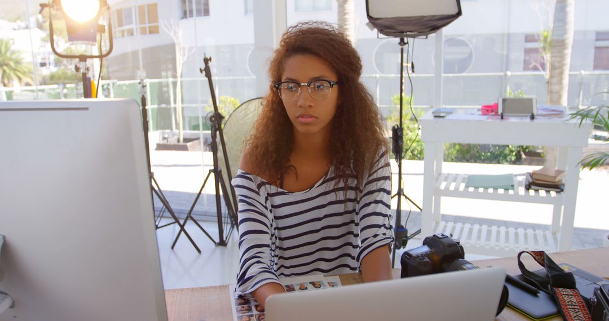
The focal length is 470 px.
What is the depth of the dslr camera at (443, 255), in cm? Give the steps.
Edge pixels: (400, 277), (478, 267)
True size ≈ 16.3 cm
Size in pixels = √((478 - 400)² + (277 - 267)²) = 79 px
Distance from the camera = focal length × true size / size in pixels = 470 × 16.3 / 79 = 97.0 cm
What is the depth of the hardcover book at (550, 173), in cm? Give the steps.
Edge pixels: (531, 172), (564, 176)
True size ≈ 18.8 cm
Size in pixels = √((564 - 531)² + (176 - 172)²) = 33 px
Distance from the camera = focal length × true size / size in pixels = 470 × 18.8 / 33 = 267.8 cm
